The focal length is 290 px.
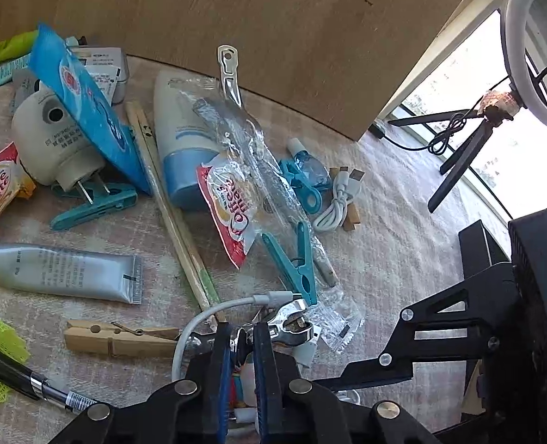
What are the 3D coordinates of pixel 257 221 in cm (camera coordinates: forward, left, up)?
(18.5, 1.0, 0.0)

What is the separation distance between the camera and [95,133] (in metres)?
0.107

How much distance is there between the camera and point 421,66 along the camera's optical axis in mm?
323

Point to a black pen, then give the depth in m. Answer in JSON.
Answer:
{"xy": [13, 373], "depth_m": 0.074}

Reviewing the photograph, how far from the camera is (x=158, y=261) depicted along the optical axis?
150 mm

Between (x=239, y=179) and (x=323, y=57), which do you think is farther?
(x=323, y=57)

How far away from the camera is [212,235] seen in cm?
17.5

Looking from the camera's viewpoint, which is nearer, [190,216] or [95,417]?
[95,417]

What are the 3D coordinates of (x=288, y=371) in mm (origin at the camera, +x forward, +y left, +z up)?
(85, -6, -49)

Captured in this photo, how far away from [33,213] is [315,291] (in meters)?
0.182

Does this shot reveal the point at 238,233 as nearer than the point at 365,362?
No

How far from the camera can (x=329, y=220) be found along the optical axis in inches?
8.33

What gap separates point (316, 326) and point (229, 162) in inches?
4.63

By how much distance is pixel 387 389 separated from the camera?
0.181 m

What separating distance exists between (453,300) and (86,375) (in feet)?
0.647

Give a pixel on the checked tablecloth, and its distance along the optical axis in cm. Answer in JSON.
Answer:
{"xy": [387, 239], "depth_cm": 26.4}

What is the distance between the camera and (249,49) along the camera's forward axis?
0.792ft

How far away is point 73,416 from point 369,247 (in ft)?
0.820

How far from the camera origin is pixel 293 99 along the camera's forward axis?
0.284 meters
